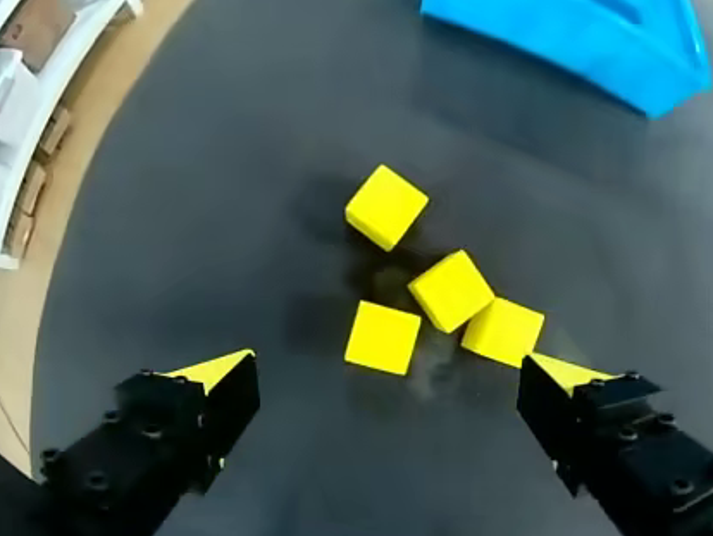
**how far away is the spot at pixel 204,273 from the camera in this shot
1: 19.9 centimeters
2: 5.7 centimeters
3: 3.0 centimeters
4: 10.7 centimeters**
1: 19.9 centimeters

**Which one is more distant from the lens: the spot at pixel 243,19 or the spot at pixel 517,493?
1: the spot at pixel 243,19
2: the spot at pixel 517,493**
1: the spot at pixel 243,19

**What's the range from the camera to the spot at pixel 670,128?
1: 21.2 centimeters
2: 13.5 centimeters**
1: 21.2 centimeters

**At what distance from the camera does the spot at pixel 207,131 appear?
1: 20.8 centimeters
2: 42.4 centimeters**
1: 20.8 centimeters

**distance the spot at pixel 204,273 and the spot at pixel 243,19
1: 18.8 centimeters
2: 9.9 centimeters**
1: 18.8 centimeters

**is the spot at pixel 539,204 closer than 10 centimeters to the camera
1: No
2: Yes**
1: No

